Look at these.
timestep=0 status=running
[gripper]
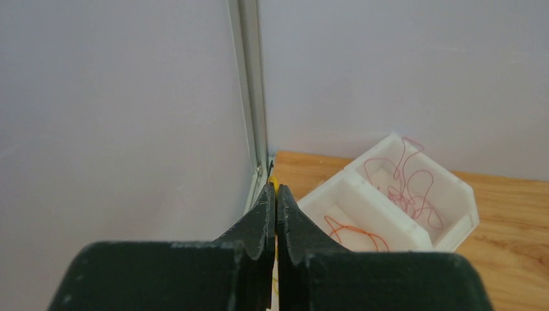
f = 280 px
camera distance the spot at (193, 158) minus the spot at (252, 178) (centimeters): -27.7
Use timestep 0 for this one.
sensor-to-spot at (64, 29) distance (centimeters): 12.2
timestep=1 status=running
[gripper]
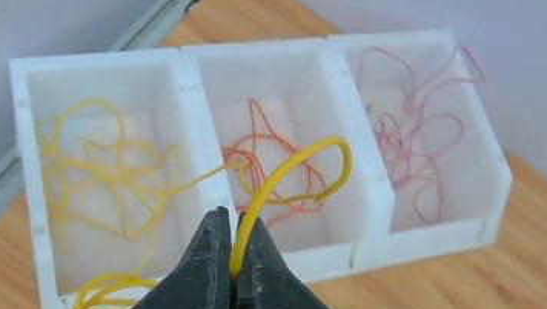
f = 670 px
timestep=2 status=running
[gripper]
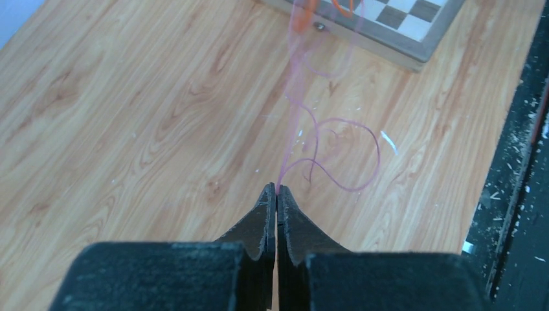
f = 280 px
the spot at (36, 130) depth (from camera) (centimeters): 38.6
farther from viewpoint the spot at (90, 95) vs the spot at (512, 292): spot at (90, 95)
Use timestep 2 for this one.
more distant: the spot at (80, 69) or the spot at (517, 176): spot at (80, 69)
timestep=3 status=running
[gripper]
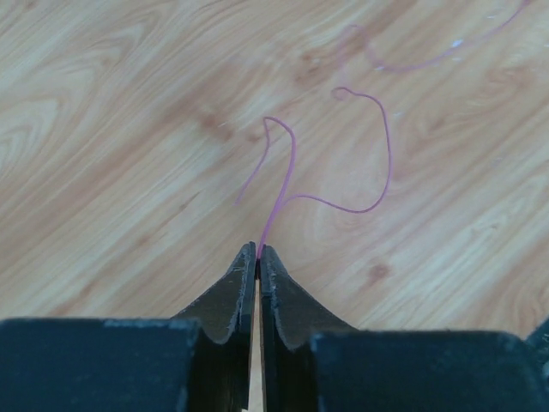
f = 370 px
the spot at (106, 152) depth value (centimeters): 27.8
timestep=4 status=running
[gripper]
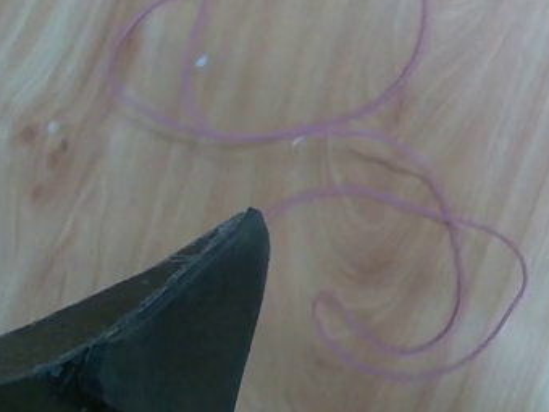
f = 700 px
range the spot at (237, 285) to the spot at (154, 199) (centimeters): 11.3
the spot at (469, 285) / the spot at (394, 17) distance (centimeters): 9.3
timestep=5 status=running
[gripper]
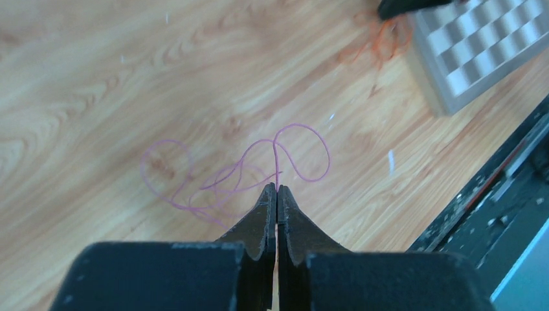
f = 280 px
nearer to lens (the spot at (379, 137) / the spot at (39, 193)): spot at (39, 193)
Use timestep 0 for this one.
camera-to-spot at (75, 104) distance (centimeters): 13.2
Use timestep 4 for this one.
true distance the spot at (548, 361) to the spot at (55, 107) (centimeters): 18.1
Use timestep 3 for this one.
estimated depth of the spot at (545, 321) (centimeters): 29.8
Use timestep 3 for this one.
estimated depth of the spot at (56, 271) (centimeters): 26.8
